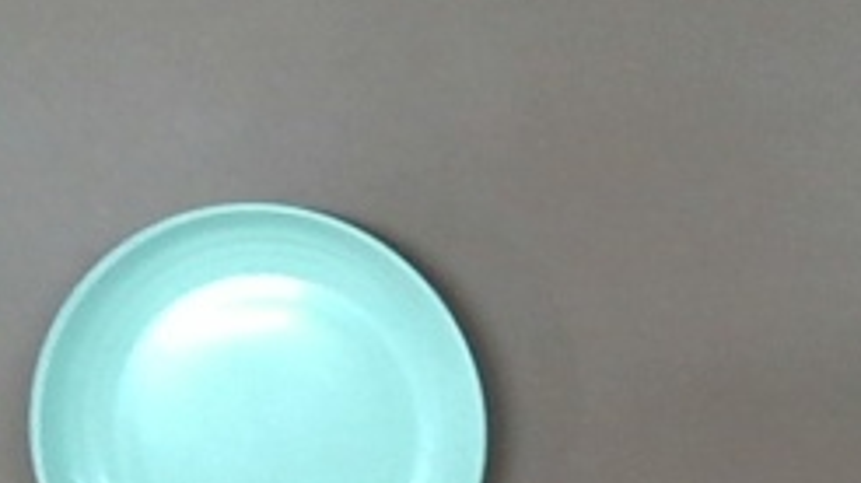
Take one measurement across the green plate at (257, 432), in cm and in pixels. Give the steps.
Actual size ≈ 20.2 cm
Edge pixels: (29, 430), (488, 430)
Size in pixels = 488 − 29 = 459 px
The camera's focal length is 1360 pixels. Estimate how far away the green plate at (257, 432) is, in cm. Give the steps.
Depth = focal length × actual size ÷ size in pixels = 1360 × 20.2 ÷ 459 = 59.9 cm
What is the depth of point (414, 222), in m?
0.605
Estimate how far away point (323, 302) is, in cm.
60.5
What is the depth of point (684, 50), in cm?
59.3
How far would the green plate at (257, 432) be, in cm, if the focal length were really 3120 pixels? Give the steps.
Depth = focal length × actual size ÷ size in pixels = 3120 × 20.2 ÷ 459 = 137.3 cm
